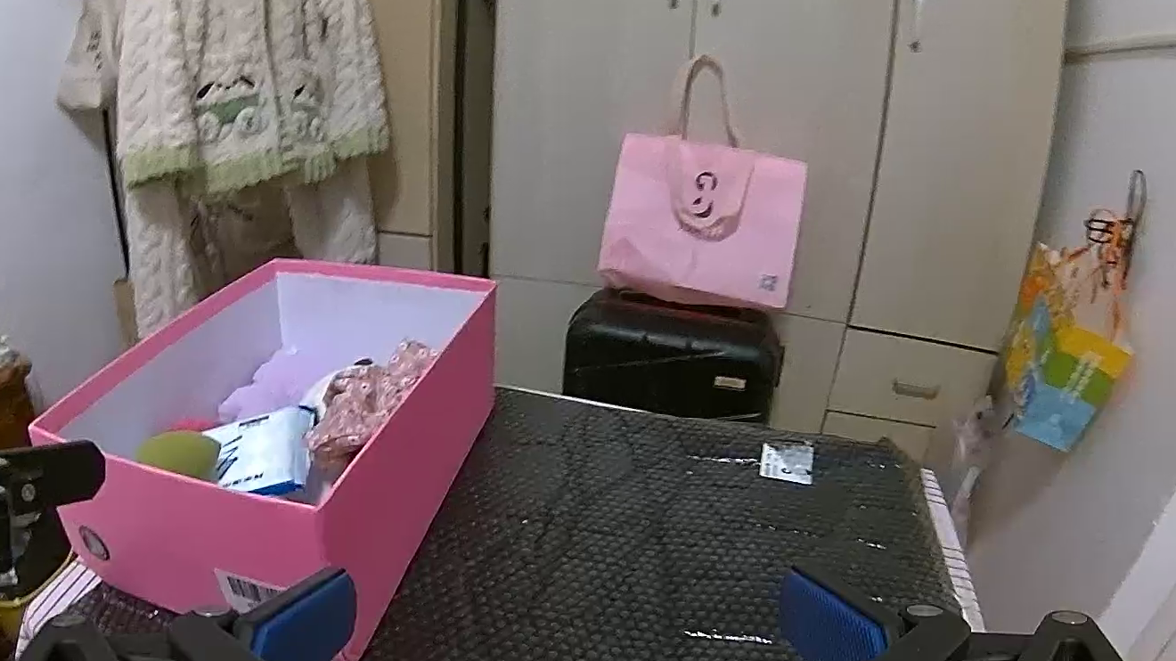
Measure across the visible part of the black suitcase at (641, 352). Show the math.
Physical size ≈ 35.1 cm
Edge pixels: (565, 340), (780, 374)
Size in the image = sqrt((780 - 565)^2 + (374 - 340)^2) = 218 px
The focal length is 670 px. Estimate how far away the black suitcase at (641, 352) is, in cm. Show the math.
Distance = focal length * physical size / size in the image = 670 * 35.1 / 218 = 107.9 cm
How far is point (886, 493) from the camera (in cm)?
46.4
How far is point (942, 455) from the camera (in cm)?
119.3
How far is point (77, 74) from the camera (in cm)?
102.7
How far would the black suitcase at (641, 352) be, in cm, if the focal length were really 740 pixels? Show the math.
Distance = focal length * physical size / size in the image = 740 * 35.1 / 218 = 119.1 cm
